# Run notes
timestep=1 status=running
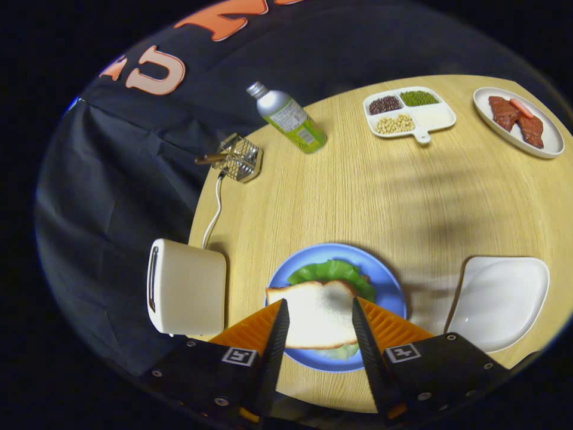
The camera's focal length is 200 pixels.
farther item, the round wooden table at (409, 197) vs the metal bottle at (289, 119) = metal bottle
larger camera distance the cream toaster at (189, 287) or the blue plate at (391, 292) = cream toaster
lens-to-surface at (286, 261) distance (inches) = 10.9
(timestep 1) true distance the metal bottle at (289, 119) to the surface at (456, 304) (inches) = 15.1
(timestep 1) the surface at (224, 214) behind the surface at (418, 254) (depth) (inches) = 12.9
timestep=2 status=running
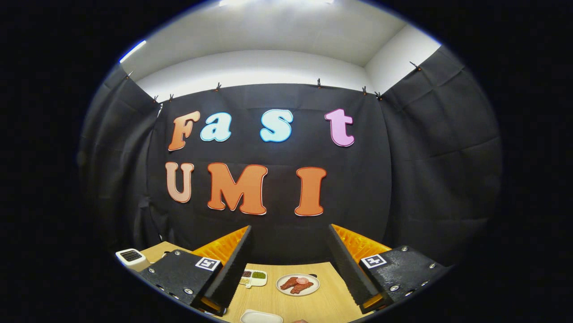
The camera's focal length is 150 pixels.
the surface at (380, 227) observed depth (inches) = 27.8
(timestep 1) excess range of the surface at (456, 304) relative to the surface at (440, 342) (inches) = 3.2
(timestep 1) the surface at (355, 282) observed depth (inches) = 8.0
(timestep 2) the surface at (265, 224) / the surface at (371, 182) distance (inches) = 26.0
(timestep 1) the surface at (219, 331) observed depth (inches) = 13.3
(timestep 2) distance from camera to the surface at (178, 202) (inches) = 31.2
